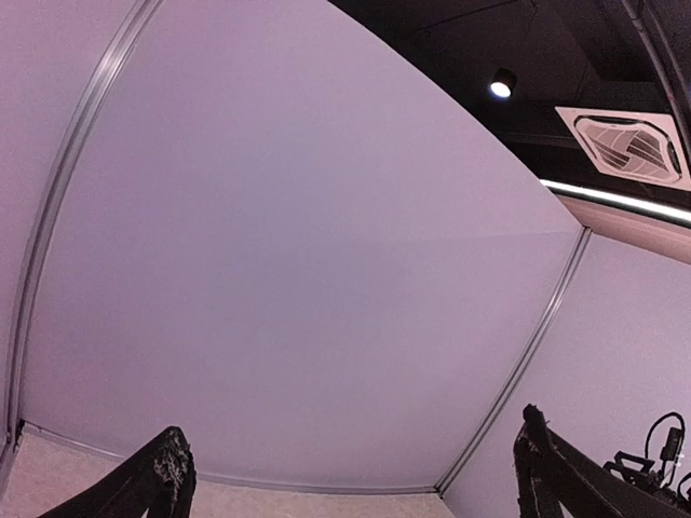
> Depth order question: does point (245, 64) come after point (343, 188) going away from the camera?
no
> Tell me the distance from the viewpoint to point (501, 452). Report lengths in inches.
about 38.4 inches
> Can you see whether point (563, 18) or point (433, 426) is farther from the camera?
point (563, 18)
> What distance separates point (412, 39) from the camera, in inches?
about 126.8 inches
